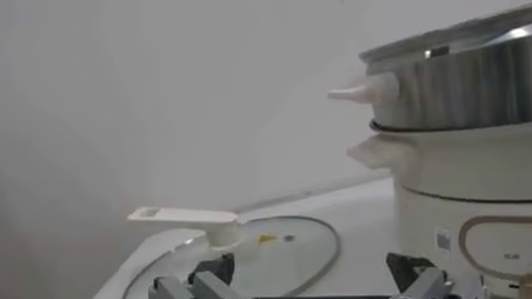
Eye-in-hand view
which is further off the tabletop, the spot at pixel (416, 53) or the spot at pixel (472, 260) the spot at pixel (416, 53)
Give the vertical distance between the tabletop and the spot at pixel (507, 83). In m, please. 0.177 m
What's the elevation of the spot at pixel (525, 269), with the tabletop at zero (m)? 0.045 m
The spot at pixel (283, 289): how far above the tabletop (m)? 0.000 m
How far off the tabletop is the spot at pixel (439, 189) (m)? 0.100 m
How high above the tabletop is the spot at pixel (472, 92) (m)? 0.175 m
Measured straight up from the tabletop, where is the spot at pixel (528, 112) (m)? 0.156 m
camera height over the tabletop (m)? 0.212 m
